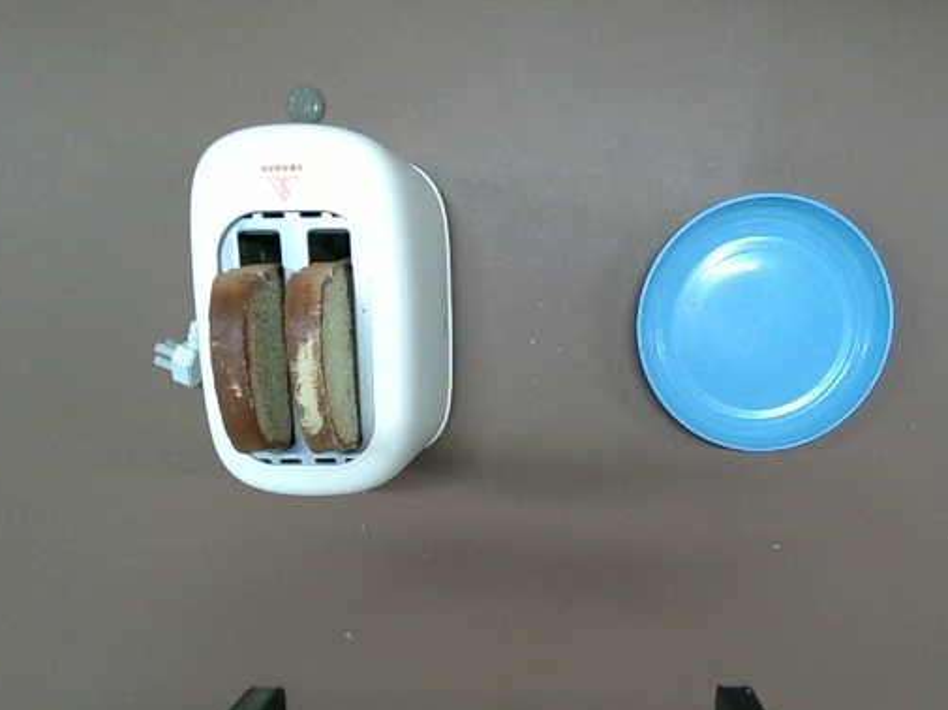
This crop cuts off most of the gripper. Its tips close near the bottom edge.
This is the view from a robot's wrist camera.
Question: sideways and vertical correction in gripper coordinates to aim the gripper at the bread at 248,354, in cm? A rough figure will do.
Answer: 15 centimeters to the left and 8 centimeters up.

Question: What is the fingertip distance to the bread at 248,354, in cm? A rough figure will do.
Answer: 28 centimeters.

